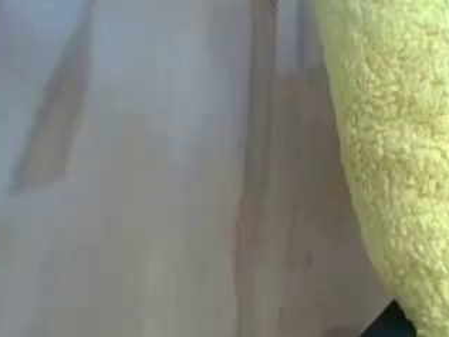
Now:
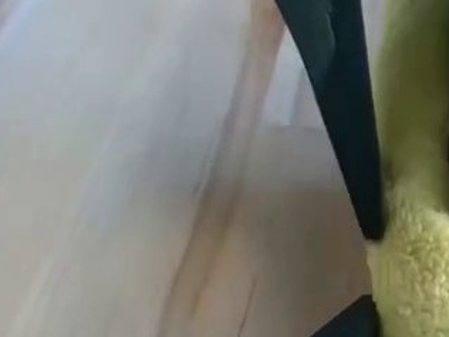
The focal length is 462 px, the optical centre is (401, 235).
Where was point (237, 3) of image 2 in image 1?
out of view
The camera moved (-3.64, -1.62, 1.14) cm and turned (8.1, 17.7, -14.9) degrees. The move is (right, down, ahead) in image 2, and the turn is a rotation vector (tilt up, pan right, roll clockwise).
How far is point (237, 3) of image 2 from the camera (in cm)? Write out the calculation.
In image 1: out of view, so can't triangulate
Depth: about 16.0 cm
